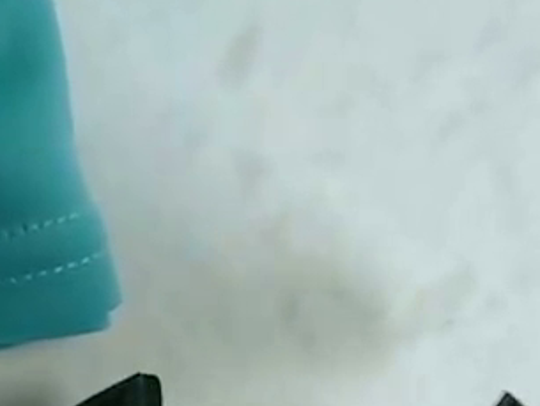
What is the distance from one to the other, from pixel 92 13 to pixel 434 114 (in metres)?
0.065

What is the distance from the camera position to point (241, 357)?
0.463 ft

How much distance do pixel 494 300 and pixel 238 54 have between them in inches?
2.58

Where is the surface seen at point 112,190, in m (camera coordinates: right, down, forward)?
(-0.028, -0.002, 0.140)

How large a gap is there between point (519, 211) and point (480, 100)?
0.022 meters

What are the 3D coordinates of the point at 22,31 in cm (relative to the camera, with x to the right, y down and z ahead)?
(-4.2, -2.9, 13.5)

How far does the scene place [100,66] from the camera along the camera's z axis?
14.2 centimetres

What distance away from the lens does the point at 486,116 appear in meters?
0.158

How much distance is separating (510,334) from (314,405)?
4.0cm

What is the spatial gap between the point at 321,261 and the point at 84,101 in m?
0.051

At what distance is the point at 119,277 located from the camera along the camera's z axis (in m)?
0.138

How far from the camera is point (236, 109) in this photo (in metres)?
0.147

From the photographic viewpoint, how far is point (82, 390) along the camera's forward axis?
0.440 feet

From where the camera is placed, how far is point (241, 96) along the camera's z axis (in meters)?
0.147

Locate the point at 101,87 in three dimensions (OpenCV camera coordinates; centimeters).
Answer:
(-3.0, -2.0, 14.2)

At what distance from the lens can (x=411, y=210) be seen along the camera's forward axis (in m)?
0.152

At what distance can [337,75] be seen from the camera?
0.500 feet

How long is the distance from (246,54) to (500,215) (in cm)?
5.6
